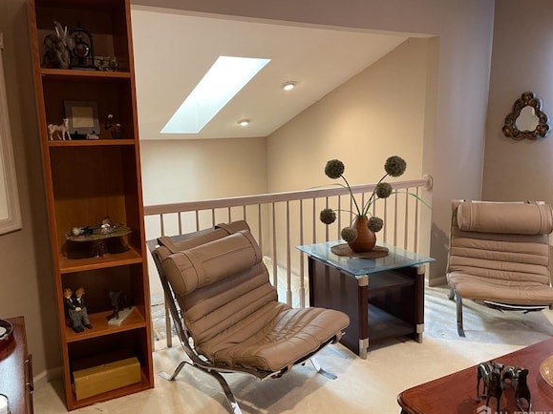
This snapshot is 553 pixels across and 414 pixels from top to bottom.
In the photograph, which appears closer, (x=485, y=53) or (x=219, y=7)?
(x=219, y=7)

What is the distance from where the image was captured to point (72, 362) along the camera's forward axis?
2.47m

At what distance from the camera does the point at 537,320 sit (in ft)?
10.5

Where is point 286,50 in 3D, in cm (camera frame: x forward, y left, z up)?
(393, -8, 137)

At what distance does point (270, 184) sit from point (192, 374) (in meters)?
4.12

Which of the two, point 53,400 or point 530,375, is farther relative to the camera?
point 53,400

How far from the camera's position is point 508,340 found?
2.93 metres

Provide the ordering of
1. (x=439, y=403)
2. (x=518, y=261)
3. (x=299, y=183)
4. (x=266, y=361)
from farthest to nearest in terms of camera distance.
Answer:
(x=299, y=183) → (x=518, y=261) → (x=266, y=361) → (x=439, y=403)

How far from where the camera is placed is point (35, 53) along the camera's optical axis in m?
1.98

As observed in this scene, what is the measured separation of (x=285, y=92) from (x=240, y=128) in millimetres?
1065

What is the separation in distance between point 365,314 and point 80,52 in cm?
208

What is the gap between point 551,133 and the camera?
11.7ft

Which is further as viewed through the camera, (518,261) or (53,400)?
(518,261)

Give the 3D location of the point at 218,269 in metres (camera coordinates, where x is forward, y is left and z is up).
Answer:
(2.36, 0.31, -0.33)

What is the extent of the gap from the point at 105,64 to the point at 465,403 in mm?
2153

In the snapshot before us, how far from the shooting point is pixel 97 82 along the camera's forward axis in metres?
2.40

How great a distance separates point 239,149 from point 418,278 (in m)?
3.88

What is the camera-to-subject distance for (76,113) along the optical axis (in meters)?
2.30

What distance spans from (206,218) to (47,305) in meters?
3.31

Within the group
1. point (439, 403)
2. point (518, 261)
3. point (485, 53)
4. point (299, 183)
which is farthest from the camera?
point (299, 183)

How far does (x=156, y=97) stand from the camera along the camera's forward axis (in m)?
4.25

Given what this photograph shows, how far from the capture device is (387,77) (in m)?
4.37

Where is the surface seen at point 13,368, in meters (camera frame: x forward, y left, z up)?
(1.57, 0.92, -0.57)
